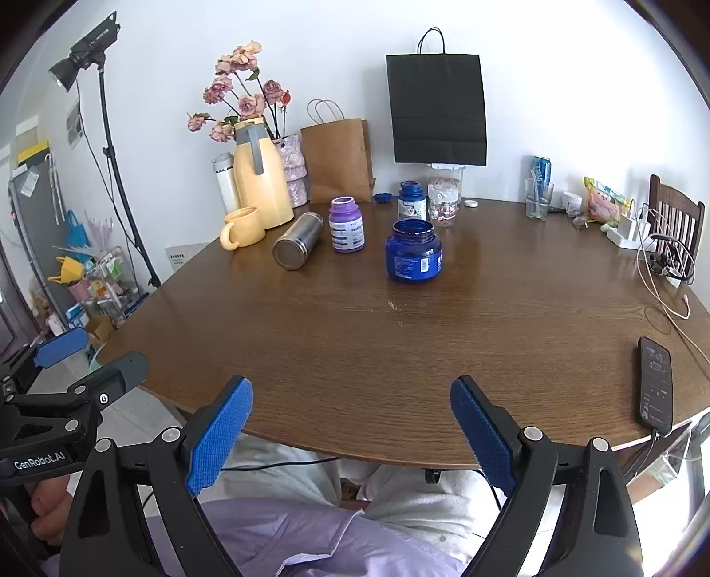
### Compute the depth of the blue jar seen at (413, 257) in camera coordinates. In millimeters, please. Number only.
376

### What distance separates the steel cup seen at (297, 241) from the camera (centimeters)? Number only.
45.8

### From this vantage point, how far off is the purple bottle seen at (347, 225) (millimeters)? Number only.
482

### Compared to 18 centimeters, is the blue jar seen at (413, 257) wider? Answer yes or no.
No.

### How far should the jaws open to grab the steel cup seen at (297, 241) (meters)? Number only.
0.059

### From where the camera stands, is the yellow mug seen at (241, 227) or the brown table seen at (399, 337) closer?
brown table

